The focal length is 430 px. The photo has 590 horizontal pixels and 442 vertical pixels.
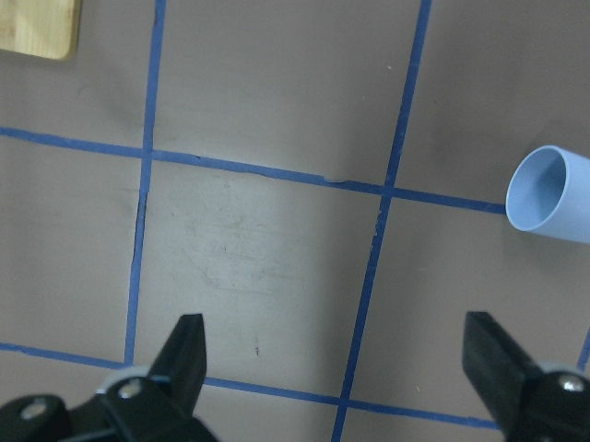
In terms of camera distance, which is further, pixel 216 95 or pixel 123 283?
pixel 123 283

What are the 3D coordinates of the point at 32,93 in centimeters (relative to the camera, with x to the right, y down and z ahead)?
(-26.1, -12.2, 41.5)

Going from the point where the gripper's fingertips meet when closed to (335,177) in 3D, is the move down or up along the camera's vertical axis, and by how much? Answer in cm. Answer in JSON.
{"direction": "up", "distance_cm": 8.0}

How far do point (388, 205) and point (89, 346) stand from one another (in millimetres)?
354

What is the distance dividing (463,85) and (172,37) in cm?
27.4

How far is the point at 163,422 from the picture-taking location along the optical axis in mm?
83

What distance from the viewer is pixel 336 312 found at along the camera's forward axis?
1.483 ft

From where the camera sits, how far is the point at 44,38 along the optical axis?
40.0 cm

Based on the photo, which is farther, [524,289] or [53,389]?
[53,389]

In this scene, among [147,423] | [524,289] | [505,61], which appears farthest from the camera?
[524,289]

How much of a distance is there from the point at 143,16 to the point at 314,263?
0.941 feet

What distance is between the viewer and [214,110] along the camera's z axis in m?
0.41

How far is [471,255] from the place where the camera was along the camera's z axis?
436mm

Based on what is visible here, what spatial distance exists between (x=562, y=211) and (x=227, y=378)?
366 mm

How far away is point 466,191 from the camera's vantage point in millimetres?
423

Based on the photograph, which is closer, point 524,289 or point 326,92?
point 326,92

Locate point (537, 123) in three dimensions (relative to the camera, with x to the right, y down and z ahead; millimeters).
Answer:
(223, -91, 408)

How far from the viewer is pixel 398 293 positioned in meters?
0.45

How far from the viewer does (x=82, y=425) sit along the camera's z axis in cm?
9.6

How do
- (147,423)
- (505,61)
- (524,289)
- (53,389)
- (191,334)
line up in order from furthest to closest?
(53,389) → (524,289) → (505,61) → (191,334) → (147,423)

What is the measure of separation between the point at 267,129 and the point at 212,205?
9.4 centimetres

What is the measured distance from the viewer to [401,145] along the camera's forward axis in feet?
1.36

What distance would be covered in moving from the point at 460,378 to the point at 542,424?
0.42 m

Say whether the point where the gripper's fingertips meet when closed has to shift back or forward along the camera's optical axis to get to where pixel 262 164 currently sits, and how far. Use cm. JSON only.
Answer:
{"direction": "forward", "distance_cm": 26.4}

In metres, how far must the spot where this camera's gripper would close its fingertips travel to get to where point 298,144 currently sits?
0.28

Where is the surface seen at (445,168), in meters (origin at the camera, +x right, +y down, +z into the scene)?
(0.139, -0.049, 0.419)

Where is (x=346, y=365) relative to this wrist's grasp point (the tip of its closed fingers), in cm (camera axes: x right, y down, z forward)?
(3.6, 11.8, 30.5)
